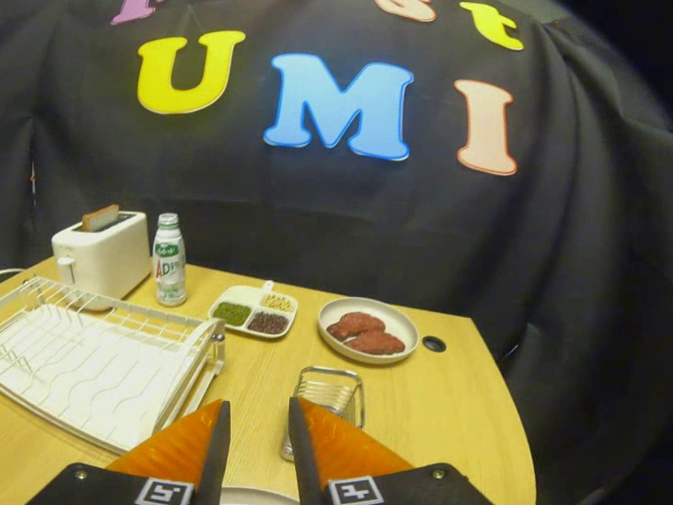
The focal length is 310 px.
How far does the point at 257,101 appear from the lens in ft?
2.193

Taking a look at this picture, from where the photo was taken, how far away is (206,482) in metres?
0.061

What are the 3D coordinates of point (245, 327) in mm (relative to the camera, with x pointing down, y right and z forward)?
(149, -155, 504)

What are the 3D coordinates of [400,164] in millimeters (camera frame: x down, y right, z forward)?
(-245, 163, 720)

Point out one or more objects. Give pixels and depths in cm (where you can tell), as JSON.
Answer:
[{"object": "white dish rack", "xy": [77, 359], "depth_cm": 31.2}, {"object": "bottle", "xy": [168, 260], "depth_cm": 50.0}, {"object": "divided tray", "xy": [253, 310], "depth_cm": 55.9}, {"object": "toaster", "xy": [102, 253], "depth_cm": 42.8}, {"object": "wooden table", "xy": [464, 411], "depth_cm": 40.6}, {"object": "small wire basket", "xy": [330, 392]}]

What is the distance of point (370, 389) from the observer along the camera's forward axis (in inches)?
17.01

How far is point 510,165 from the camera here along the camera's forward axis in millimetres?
704

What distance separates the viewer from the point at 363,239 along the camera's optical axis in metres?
0.775

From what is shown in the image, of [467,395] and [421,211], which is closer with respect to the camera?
[467,395]

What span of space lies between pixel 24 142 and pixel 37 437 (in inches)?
42.20

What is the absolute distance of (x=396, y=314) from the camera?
2.091ft

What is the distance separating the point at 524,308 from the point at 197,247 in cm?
98.5

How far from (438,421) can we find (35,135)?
1.425 m

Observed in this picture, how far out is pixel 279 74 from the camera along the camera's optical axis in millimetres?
647

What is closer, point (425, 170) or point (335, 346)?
point (335, 346)

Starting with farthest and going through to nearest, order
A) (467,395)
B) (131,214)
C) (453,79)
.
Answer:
(453,79)
(131,214)
(467,395)

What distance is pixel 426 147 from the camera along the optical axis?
2.318ft

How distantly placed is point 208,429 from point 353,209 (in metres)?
0.694
